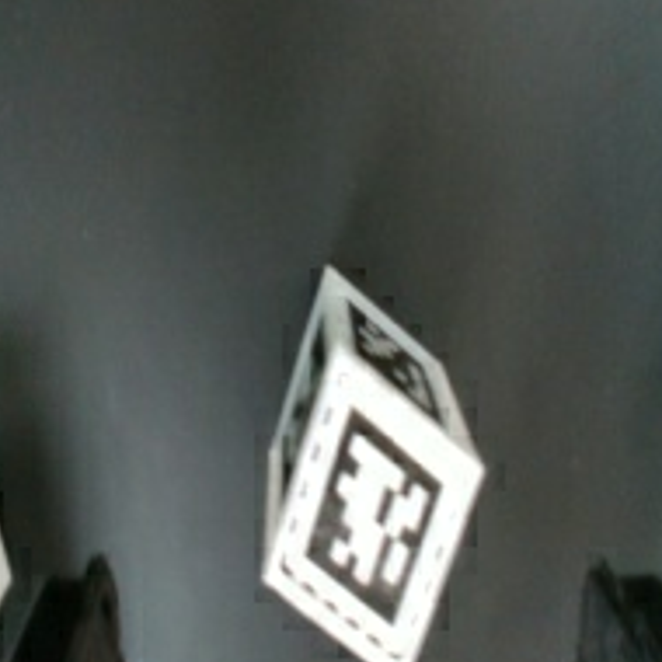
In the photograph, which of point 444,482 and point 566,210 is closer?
point 444,482

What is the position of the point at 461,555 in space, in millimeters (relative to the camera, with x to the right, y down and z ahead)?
(33, 32, 142)

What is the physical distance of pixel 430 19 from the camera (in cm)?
11.8

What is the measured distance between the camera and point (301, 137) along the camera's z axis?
12.1 centimetres

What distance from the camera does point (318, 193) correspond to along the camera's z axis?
4.88 inches

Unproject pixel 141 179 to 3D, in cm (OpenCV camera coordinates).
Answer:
(-4.2, -1.9, 12.1)

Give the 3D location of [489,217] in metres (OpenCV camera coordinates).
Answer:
(0.036, -0.015, 0.127)

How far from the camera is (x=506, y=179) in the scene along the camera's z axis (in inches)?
4.93

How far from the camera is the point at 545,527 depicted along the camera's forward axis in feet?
0.464

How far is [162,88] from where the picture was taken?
0.388 feet

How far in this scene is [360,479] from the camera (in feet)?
0.341

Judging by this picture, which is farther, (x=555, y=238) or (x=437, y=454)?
(x=555, y=238)

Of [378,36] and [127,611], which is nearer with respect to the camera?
[378,36]

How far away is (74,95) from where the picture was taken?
118 millimetres

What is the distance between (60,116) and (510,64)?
0.321ft

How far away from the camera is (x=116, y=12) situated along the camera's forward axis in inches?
4.53

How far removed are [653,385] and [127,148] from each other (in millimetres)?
127

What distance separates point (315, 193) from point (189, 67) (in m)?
0.031

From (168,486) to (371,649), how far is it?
56 mm

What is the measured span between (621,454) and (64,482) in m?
0.137
